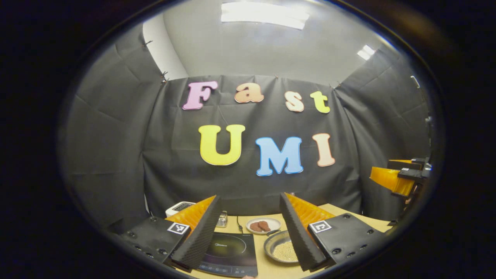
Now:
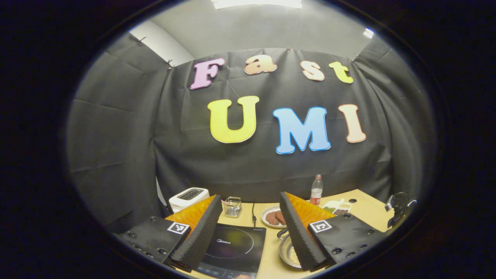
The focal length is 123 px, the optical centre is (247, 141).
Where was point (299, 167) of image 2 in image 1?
[276, 186]
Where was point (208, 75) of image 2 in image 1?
[201, 97]
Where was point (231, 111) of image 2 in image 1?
[220, 137]
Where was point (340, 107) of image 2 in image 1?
[314, 136]
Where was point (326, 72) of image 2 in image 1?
[306, 102]
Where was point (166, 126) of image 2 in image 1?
[157, 142]
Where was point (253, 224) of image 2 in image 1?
[241, 232]
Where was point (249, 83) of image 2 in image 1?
[237, 111]
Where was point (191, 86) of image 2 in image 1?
[184, 107]
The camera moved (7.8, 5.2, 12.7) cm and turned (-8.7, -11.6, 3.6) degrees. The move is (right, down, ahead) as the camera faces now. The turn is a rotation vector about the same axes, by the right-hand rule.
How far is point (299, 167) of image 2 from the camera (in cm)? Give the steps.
Match in image 1: (276, 186)
Lens distortion: too large to triangulate
Depth: about 69.0 cm
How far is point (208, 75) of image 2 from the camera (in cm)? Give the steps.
Match in image 1: (201, 97)
Lens distortion: too large to triangulate
Depth: about 87.9 cm
